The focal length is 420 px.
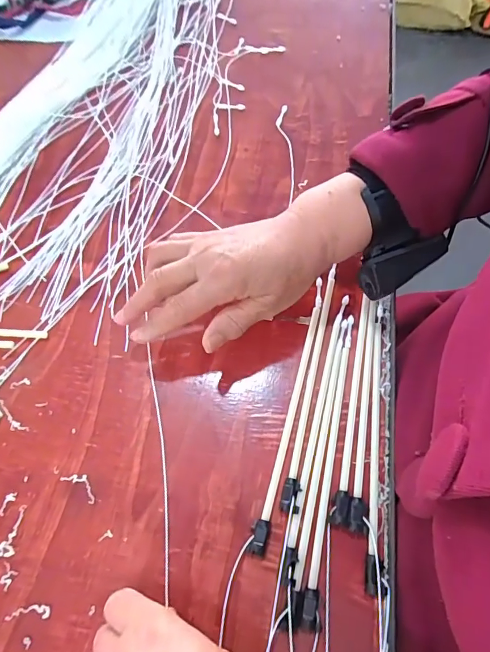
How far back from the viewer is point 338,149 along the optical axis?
45.1cm

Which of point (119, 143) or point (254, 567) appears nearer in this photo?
point (254, 567)

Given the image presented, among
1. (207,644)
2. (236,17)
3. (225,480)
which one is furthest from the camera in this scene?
(236,17)

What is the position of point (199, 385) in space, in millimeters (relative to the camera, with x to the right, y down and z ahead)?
(-37, 49, 344)

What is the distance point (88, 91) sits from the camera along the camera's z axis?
52.7 centimetres

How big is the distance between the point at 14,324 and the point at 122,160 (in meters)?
0.21

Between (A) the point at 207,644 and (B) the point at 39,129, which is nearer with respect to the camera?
(A) the point at 207,644

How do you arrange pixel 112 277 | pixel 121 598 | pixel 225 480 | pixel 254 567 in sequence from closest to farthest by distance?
pixel 121 598, pixel 254 567, pixel 225 480, pixel 112 277

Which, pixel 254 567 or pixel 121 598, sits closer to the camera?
pixel 121 598

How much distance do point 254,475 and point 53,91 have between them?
49.3cm

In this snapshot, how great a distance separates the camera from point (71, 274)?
0.40 metres

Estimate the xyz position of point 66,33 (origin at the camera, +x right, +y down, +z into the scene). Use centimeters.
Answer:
(-23.4, -38.3, 58.3)

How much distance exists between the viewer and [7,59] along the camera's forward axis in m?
0.56

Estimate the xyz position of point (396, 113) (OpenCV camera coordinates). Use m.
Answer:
(0.112, -0.156, 0.318)

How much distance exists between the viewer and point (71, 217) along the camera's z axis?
432 mm

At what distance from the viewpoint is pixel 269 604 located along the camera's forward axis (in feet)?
0.89

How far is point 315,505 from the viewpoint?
29.3cm

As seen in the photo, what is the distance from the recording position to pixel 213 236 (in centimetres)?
32.4

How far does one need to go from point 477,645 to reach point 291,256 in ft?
0.77

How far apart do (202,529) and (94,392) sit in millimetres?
141

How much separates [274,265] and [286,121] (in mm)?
264

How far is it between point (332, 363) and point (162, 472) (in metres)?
0.16

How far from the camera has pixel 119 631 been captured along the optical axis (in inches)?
8.71
